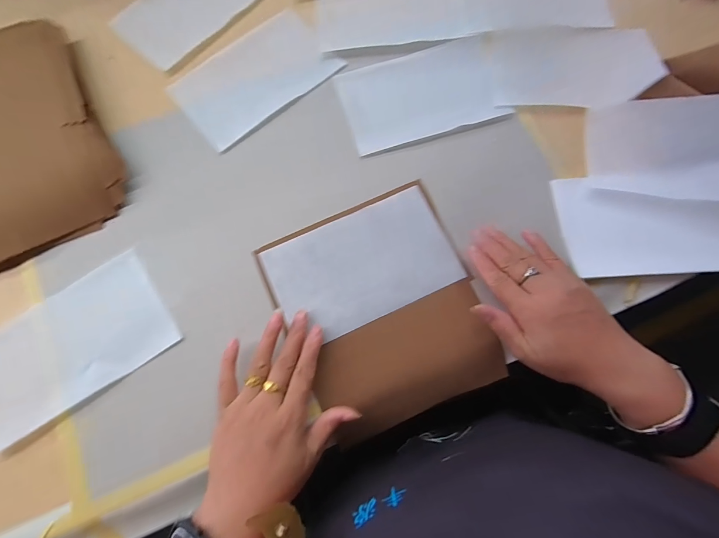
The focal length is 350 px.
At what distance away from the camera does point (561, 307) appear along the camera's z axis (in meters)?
0.28

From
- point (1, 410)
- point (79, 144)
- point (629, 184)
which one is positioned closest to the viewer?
point (1, 410)

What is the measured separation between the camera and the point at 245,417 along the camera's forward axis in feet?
0.94

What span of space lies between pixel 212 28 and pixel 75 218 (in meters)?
0.27

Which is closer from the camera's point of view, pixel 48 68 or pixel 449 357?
pixel 449 357

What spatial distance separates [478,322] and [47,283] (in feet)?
1.40

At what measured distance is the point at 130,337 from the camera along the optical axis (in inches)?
13.32

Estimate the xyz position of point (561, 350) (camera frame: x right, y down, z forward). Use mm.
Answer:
(163, 66, 282)

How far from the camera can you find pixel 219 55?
1.355ft

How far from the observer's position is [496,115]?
390 millimetres

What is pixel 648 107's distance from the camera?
0.38 metres

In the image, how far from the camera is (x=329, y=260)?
14.01 inches

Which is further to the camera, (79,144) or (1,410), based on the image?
(79,144)

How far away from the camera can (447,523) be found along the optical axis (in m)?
0.20

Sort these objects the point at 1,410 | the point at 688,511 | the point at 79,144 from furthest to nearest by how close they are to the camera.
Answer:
the point at 79,144 → the point at 1,410 → the point at 688,511

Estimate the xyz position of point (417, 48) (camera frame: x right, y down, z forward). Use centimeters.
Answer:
(6.7, -25.8, 40.8)

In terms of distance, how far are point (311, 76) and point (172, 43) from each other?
169mm

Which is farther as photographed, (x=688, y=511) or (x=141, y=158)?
(x=141, y=158)

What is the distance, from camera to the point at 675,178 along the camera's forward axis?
1.247 feet

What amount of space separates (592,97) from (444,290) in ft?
0.93

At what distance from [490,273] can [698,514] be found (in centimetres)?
19.3

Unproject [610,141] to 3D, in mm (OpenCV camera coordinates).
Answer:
(290, -148, 404)

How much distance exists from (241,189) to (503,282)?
297 mm
